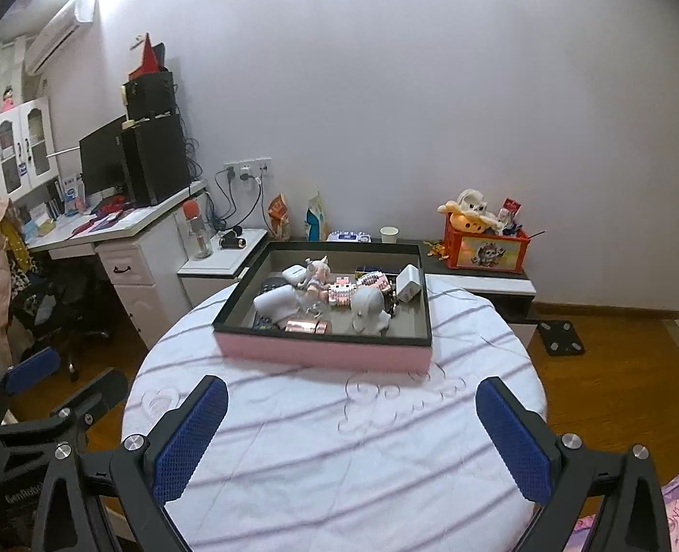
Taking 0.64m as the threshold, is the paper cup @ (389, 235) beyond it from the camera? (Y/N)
Y.
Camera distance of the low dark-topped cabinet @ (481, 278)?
1.060m.
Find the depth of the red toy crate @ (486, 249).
1.051m.
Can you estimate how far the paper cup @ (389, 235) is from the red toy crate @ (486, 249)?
0.398m.
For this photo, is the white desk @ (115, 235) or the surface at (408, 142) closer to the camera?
The white desk @ (115, 235).
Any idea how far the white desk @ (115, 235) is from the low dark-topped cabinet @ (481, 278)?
1.437m.
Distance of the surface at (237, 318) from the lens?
0.434m.
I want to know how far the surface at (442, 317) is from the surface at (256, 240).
1.079m.
